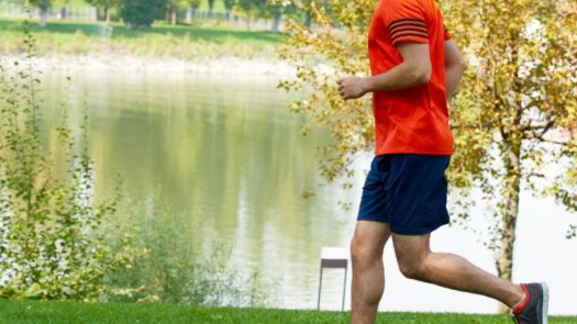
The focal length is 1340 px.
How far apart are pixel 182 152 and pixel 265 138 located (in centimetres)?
489

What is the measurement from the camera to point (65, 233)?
12618 mm

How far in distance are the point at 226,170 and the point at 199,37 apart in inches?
1574

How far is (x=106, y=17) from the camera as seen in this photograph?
76.4m

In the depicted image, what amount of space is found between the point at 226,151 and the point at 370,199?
28809mm

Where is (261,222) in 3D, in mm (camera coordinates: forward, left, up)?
(24884, 512, -1123)

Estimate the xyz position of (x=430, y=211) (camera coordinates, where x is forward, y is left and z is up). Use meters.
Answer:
(5.65, -0.59, -0.21)

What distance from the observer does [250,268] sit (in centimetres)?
2031

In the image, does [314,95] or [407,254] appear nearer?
[407,254]

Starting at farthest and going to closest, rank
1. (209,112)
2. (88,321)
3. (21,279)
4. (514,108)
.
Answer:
1. (209,112)
2. (514,108)
3. (21,279)
4. (88,321)

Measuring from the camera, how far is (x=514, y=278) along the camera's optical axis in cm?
2212

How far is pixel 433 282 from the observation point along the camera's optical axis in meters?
5.89

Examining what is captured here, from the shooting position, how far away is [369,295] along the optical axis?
18.9 feet

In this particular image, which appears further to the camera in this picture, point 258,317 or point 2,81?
point 2,81

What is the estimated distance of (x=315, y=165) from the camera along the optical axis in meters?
33.3

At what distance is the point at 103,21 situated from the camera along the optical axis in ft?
251

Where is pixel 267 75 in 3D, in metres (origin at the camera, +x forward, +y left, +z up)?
(65.61, 1.03, 4.27)

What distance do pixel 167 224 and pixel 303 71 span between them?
2.62m

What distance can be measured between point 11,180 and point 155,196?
7873 mm

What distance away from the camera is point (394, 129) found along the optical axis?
18.4ft

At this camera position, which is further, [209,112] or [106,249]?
[209,112]

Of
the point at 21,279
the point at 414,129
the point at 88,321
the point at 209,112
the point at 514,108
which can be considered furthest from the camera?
the point at 209,112

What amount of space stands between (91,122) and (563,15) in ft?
75.1
